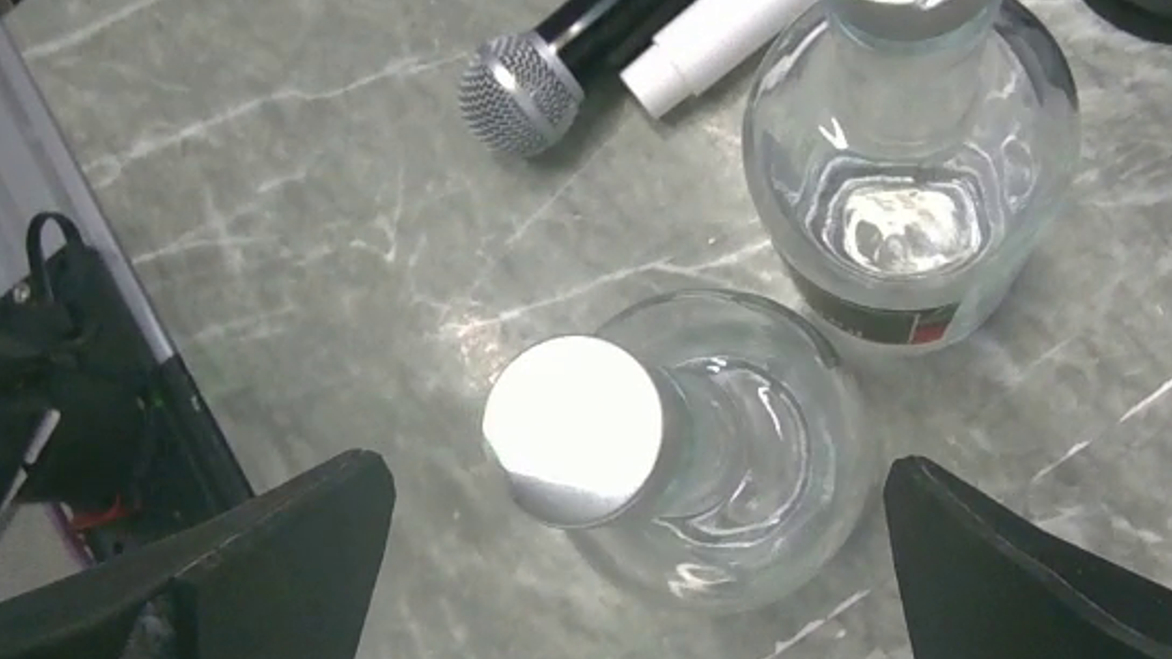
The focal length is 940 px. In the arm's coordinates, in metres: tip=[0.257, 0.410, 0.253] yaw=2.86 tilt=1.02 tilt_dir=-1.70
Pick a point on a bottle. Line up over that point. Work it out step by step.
Bottle: at (914, 141)
Where the gripper would land: (638, 471)
Offset right in the image ≈ 0.047 m
Offset up in the image ≈ 0.078 m
Image right, in the arm's axes = (cos(yaw), sin(yaw)) = (cos(2.86), sin(2.86)) = (-0.961, 0.278)
Image up, in the arm's axes = (-sin(yaw), cos(yaw)) = (-0.278, -0.961)
Move = offset right * image right + offset up * image up = 0.047 * (-0.961, 0.278) + 0.078 * (-0.278, -0.961) = (-0.067, -0.062) m
New position = tip + move = (0.257, 0.410) + (-0.067, -0.062) = (0.190, 0.348) m
Length of the move = sqrt((-0.067)^2 + (-0.062)^2) = 0.091 m
Lined up already (within 0.02 m)? 0.091 >= 0.02, so no
